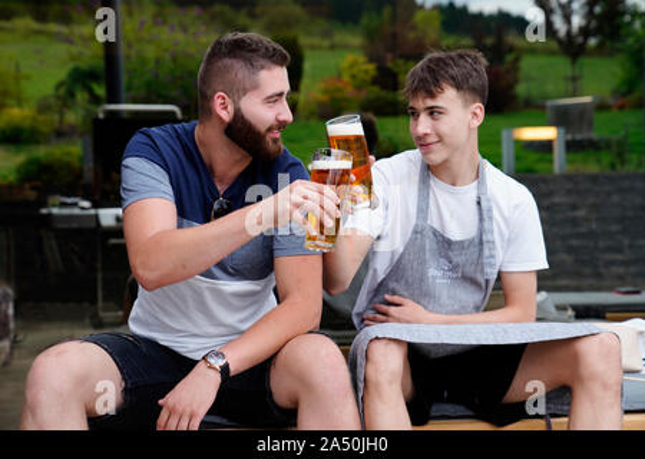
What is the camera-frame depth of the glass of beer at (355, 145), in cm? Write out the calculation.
Edges: (341, 115), (363, 206)
Real size parallel to the image plane ≈ 21.7 cm
Apparent size = √((363 - 341)² + (206 - 115)²) = 94 px
Focal length ≈ 760 px
Depth = focal length × real size / apparent size = 760 × 21.7 / 94 = 175.4 cm
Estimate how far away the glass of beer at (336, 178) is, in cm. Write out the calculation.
Edges: (331, 148), (320, 251)
Real size parallel to the image plane ≈ 22.8 cm
Apparent size = √((331 - 320)² + (251 - 148)²) = 104 px
Depth = focal length × real size / apparent size = 760 × 22.8 / 104 = 166.6 cm
